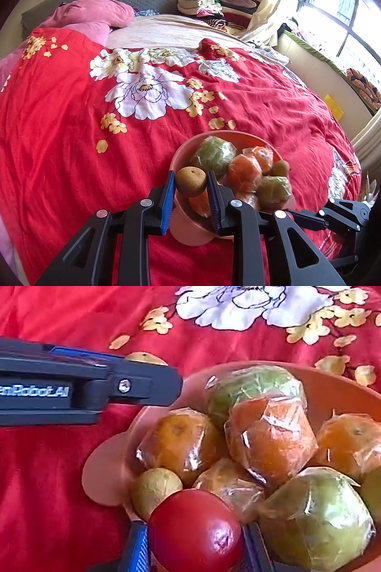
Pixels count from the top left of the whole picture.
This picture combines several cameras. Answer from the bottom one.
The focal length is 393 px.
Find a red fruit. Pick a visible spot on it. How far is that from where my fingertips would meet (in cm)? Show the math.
Where the fingertips would meet: pixel (196, 546), depth ≈ 12.9 cm
Red fruit: pixel (197, 541), depth ≈ 11.3 cm
Ahead = object depth − fingertip depth = 11.3 − 12.9 = -1.6 cm
Right of the fingertips ≈ 0.0 cm
Down from the fingertips ≈ -0.6 cm
Distance = √(ahead² + right² + down²) = √((-1.6)² + 0.0² + (-0.6)²) = 1.7 cm
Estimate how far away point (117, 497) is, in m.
0.185
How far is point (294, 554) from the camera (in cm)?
13.2
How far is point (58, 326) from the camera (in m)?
0.363
